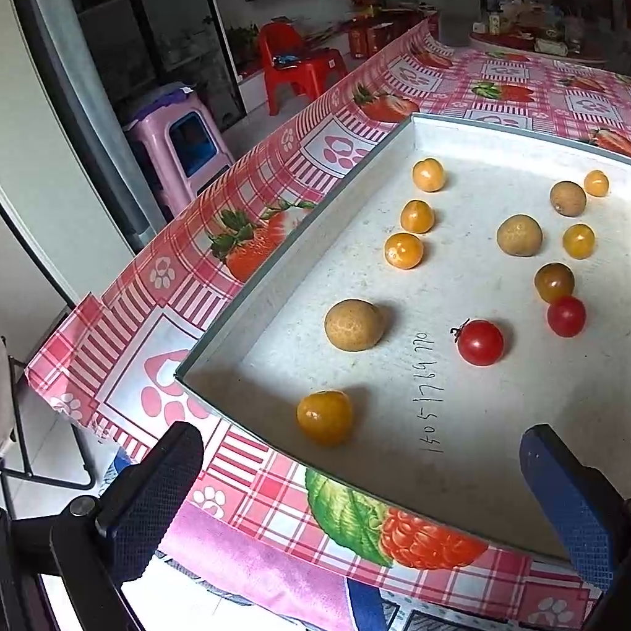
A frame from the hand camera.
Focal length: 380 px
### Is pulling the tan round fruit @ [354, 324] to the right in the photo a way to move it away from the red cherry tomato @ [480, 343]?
No

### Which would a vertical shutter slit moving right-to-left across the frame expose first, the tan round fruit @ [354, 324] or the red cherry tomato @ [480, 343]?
The red cherry tomato

